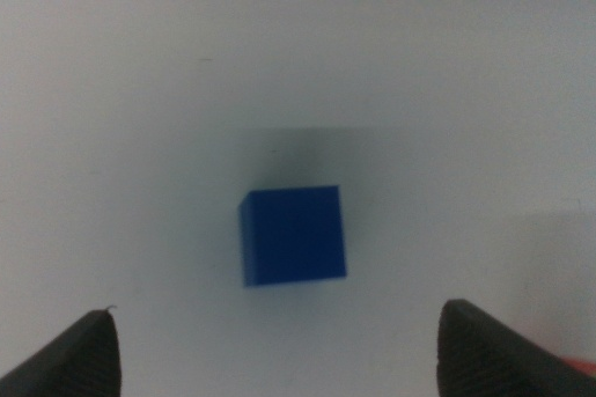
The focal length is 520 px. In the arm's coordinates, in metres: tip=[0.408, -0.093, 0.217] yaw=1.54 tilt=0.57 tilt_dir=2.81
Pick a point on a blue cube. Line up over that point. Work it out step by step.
Blue cube: at (291, 218)
Where the gripper would land: (212, 311)
Gap right in the image ≈ 0.040 m
Gap up in the image ≈ 0.049 m
Image right, in the arm's axes = (cos(yaw), sin(yaw)) = (cos(1.54), sin(1.54)) = (0.031, 1.000)
Image up, in the arm's axes = (-sin(yaw), cos(yaw)) = (-1.000, 0.031)
Move = gap right × image right + gap up × image up = 0.040 × (0.031, 1.000) + 0.049 × (-1.000, 0.031) = (-0.048, 0.042) m
New position = tip + move = (0.408, -0.093) + (-0.048, 0.042) = (0.360, -0.051) m
Length of the move = √((-0.048)² + 0.042²) = 0.064 m
Lined up to begin with (within 0.02 m)? 0.064 ≥ 0.02, so no
